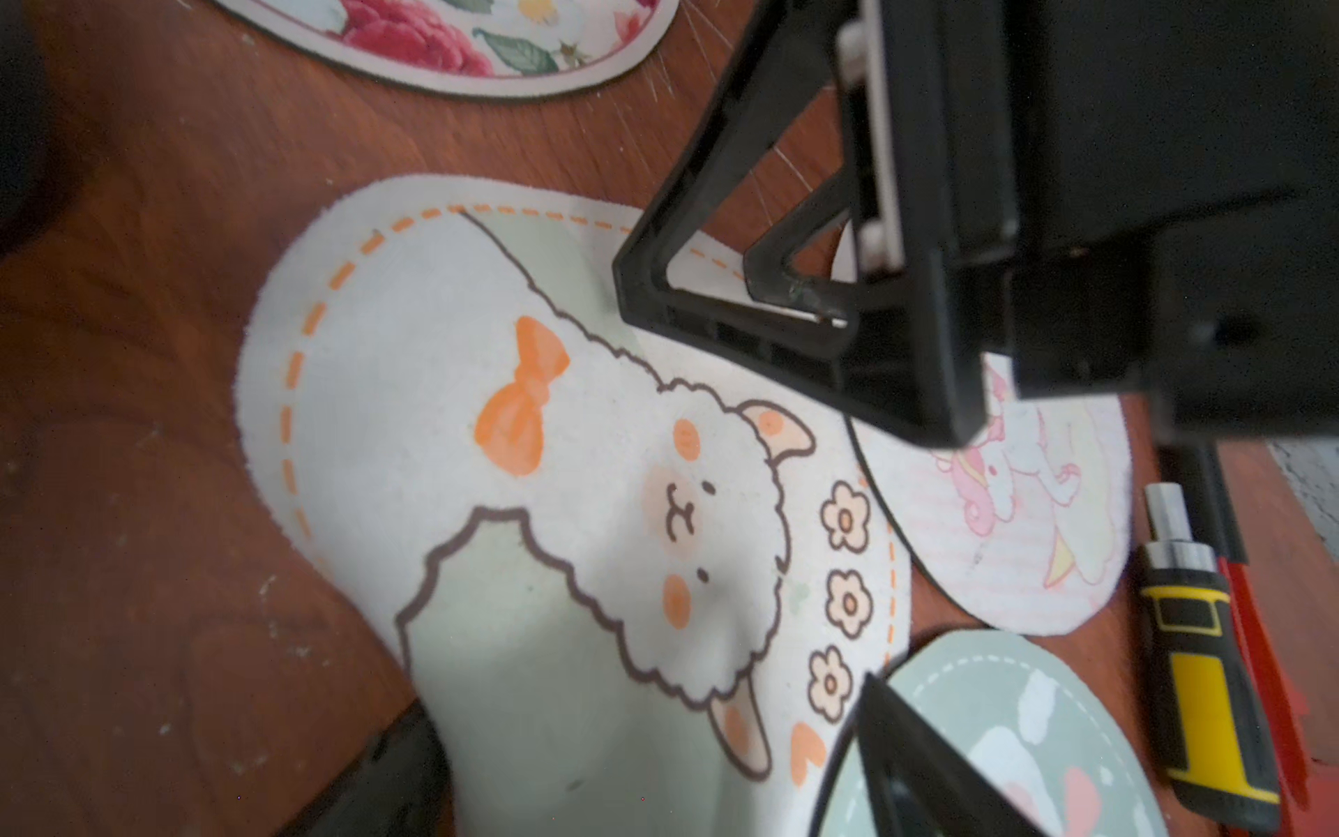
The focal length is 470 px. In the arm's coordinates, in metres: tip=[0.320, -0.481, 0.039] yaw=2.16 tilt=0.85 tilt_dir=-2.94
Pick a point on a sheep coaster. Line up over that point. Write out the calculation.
Sheep coaster: at (507, 448)
Where the gripper would land: (627, 677)
Error right in the image ≈ -0.034 m
Error up in the image ≈ 0.047 m
Image right, in the arm's axes = (cos(yaw), sin(yaw)) = (cos(2.16), sin(2.16)) = (-0.556, 0.831)
Image up, in the arm's axes = (-sin(yaw), cos(yaw)) = (-0.831, -0.556)
Move = error right × image right + error up × image up = -0.034 × (-0.556, 0.831) + 0.047 × (-0.831, -0.556) = (-0.020, -0.054) m
New position = tip + move = (0.320, -0.481) + (-0.020, -0.054) = (0.300, -0.535) m
Distance to move = √((-0.020)² + (-0.054)²) = 0.058 m
Lined up before the move (within 0.02 m)? 0.058 ≥ 0.02, so no
